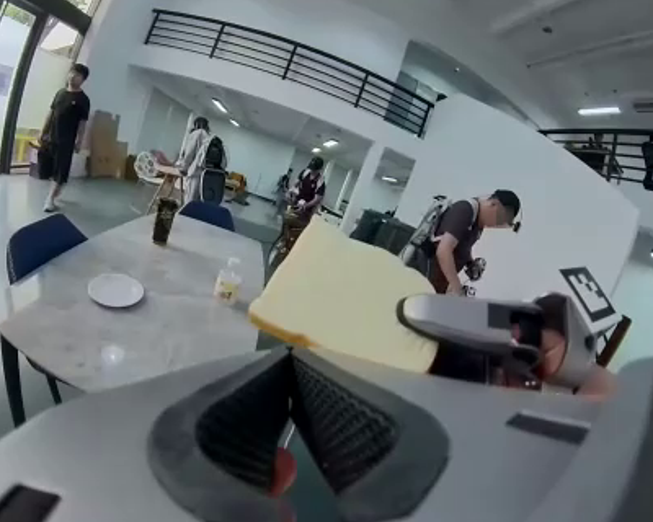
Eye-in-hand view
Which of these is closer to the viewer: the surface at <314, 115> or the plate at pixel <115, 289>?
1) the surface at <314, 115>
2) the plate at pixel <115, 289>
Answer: 2) the plate at pixel <115, 289>
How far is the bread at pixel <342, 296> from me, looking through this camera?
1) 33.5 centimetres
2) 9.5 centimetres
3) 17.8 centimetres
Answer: 3) 17.8 centimetres
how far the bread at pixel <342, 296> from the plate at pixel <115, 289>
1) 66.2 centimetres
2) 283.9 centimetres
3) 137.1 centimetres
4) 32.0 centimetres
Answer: 1) 66.2 centimetres
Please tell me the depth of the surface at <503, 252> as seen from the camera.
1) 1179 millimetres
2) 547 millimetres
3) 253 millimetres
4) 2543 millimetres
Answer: 4) 2543 millimetres
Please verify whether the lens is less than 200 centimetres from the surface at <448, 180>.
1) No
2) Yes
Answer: 1) No
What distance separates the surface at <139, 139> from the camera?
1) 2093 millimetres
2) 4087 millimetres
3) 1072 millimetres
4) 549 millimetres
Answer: 2) 4087 millimetres
